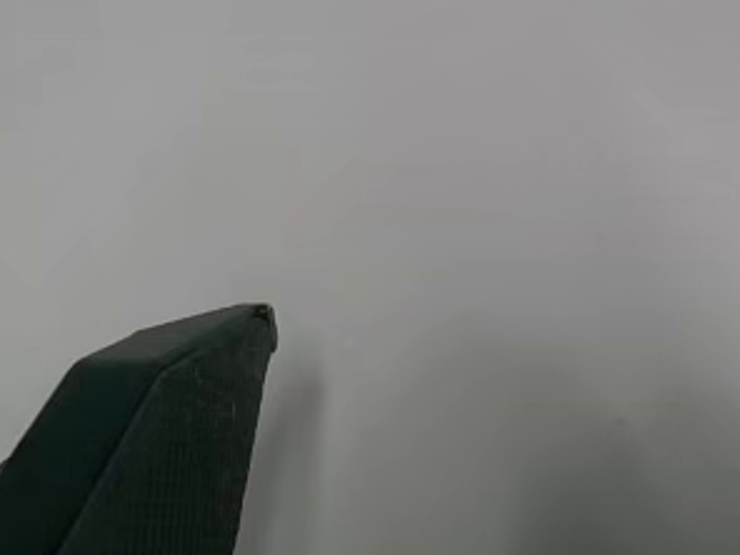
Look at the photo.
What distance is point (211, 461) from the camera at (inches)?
3.4 inches or so.

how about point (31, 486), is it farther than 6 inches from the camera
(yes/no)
No

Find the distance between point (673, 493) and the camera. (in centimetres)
I'd estimate 11.0 centimetres.

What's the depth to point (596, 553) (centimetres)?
About 10.6 centimetres from the camera.

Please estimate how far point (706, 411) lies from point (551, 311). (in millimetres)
~25 millimetres

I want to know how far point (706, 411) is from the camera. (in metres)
Its depth is about 0.118 metres.

